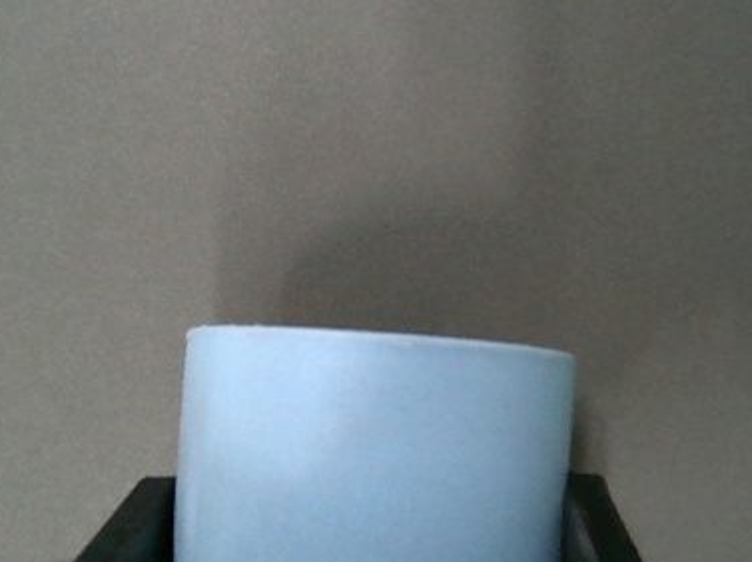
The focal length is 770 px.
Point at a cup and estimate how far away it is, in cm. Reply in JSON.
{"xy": [372, 483], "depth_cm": 12.2}
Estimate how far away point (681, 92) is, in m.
0.197
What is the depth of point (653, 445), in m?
0.193
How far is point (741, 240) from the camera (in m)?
0.195
